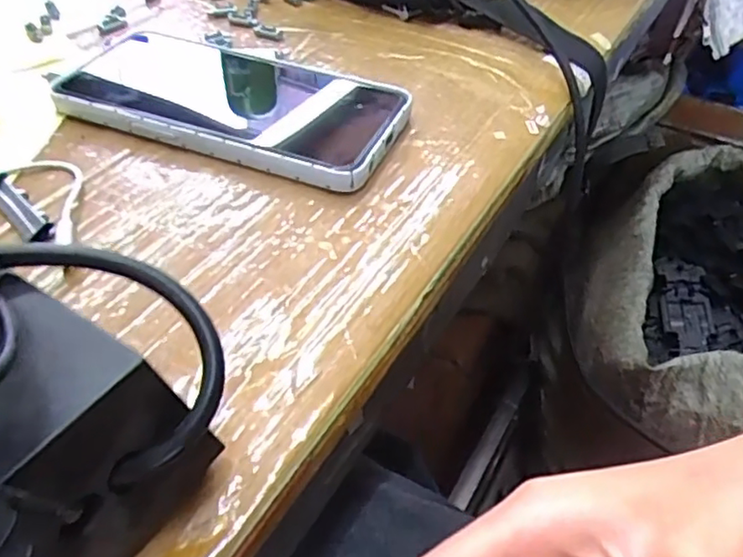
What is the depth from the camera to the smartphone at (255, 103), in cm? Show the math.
Edge pixels: (65, 75), (390, 148)
Real span parallel to the image plane ≈ 16.3 cm
Span in pixels = sqrt((390 - 65)^2 + (148 - 75)^2) = 333 px
Focal length ≈ 640 px
Depth = focal length * real span / span in pixels = 640 * 16.3 / 333 = 31.3 cm
